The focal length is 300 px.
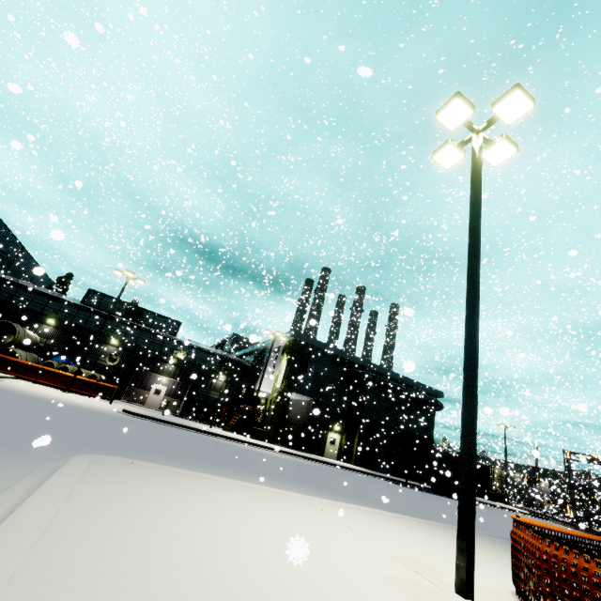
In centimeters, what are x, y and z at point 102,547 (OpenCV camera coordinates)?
(-187, 234, 285)

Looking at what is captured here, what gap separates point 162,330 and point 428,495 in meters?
30.6

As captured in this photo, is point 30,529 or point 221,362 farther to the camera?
point 221,362

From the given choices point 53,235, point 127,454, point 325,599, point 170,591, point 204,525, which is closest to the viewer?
point 170,591

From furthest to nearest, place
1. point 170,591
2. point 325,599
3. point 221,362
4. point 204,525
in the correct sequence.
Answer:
point 221,362 > point 204,525 > point 325,599 > point 170,591

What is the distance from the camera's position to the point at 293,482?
11664 mm

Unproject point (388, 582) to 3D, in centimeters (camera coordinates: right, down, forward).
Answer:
(115, 368, 392)

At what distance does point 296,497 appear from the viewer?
25.0ft

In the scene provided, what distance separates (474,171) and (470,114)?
1.54m

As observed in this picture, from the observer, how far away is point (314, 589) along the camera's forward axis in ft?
10.5

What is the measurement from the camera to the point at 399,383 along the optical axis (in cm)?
3644

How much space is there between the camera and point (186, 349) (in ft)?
115

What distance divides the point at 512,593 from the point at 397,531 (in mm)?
2459

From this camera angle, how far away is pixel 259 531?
448 centimetres

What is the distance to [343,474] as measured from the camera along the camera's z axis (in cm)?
2062

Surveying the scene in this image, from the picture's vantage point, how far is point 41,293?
30250 mm

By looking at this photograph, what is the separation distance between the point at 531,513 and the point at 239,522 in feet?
152

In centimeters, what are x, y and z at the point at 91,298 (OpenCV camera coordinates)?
(-2418, -27, 3478)

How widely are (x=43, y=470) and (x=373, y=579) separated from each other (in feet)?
17.9

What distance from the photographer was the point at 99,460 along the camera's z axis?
5.85 meters

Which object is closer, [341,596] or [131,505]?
[341,596]

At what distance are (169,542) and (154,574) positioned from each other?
2.38 feet

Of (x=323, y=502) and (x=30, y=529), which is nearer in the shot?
(x=30, y=529)
